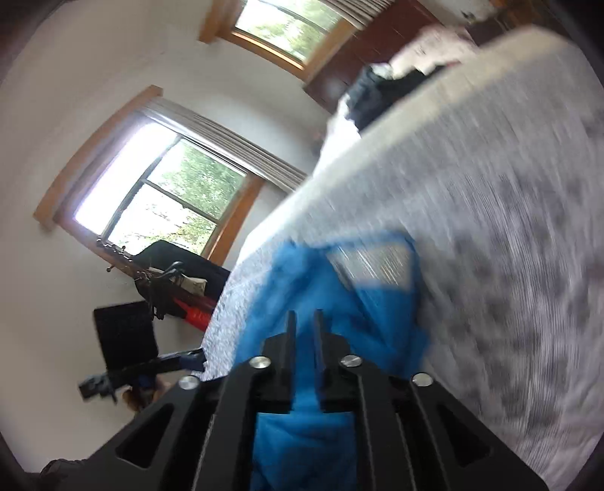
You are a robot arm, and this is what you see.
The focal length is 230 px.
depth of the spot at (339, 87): 7.3 feet.
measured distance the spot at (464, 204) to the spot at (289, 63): 10.2 feet.
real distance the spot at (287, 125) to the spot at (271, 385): 10.8 feet.
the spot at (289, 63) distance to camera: 7.0 feet.
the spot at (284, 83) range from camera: 7.9 feet.
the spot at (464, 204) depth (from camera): 0.6 feet.
